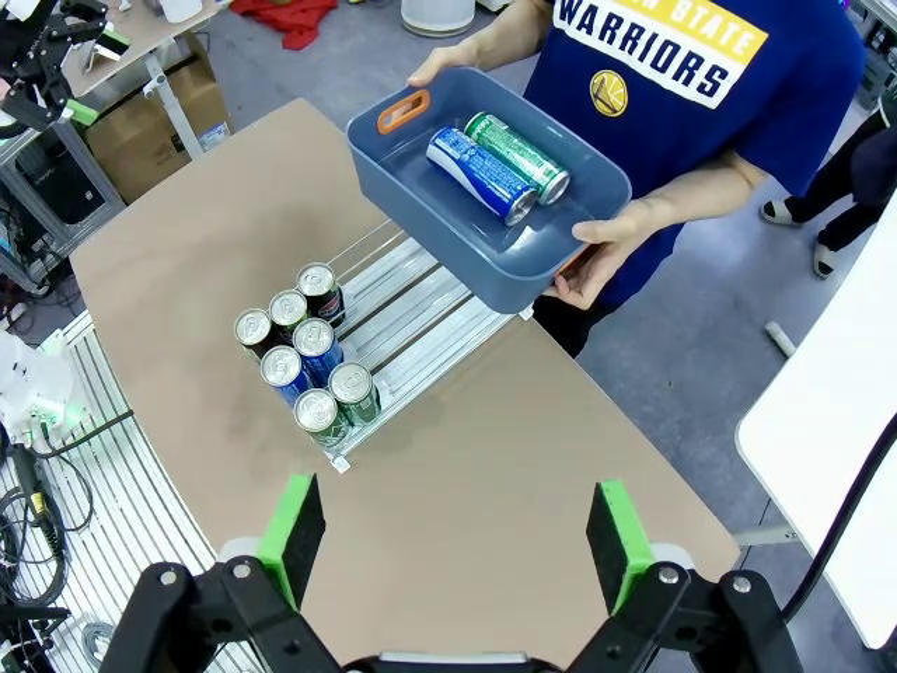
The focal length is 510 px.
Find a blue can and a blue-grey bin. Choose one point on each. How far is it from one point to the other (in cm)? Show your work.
Blue can: at (474, 168), depth ≈ 54.1 cm
Blue-grey bin: at (443, 223), depth ≈ 48.7 cm
Offset in the image plane ≈ 8.4 cm
Depth offset = 54.1 - 48.7 = 5.4 cm
Distance = sqrt(offset in the image plane^2 + depth offset^2) = sqrt(8.4^2 + 5.4^2) = 10.0 cm
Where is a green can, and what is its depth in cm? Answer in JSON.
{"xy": [487, 129], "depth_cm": 55.5}
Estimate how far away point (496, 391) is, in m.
0.74
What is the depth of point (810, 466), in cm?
72.5
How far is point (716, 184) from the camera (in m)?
0.55
